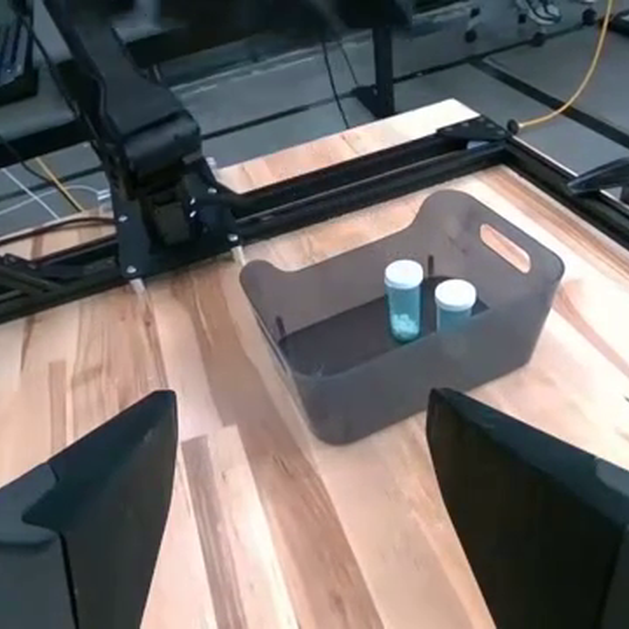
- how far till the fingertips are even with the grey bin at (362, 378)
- Roughly 20.7 centimeters.
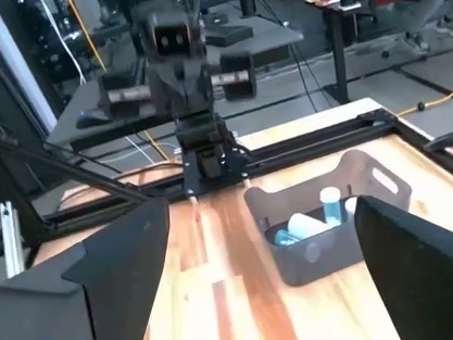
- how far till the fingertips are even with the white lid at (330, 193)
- Roughly 33.8 centimeters.
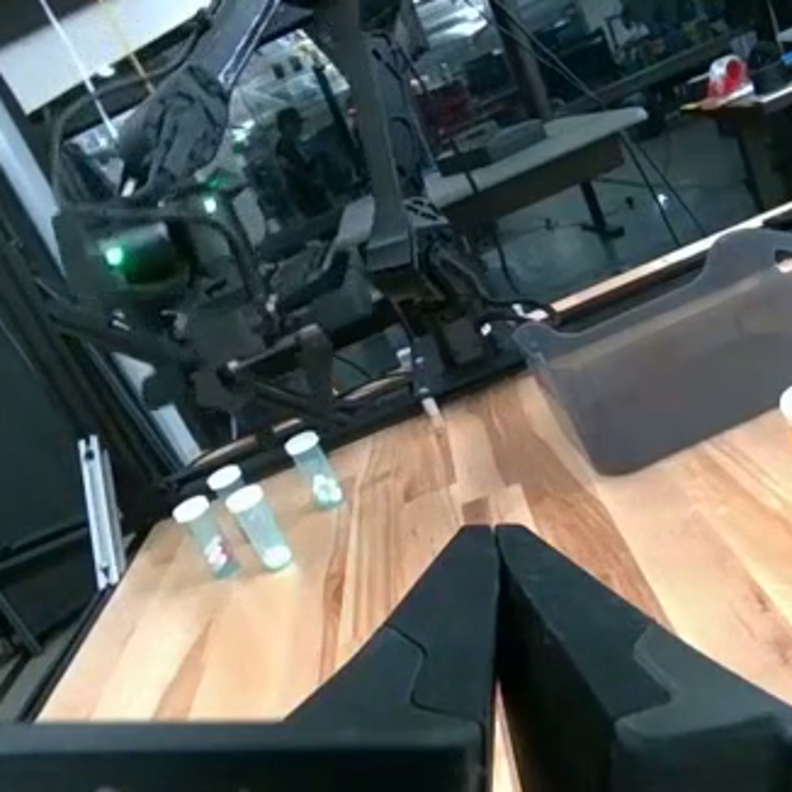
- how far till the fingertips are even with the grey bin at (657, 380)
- Roughly 35.1 centimeters.
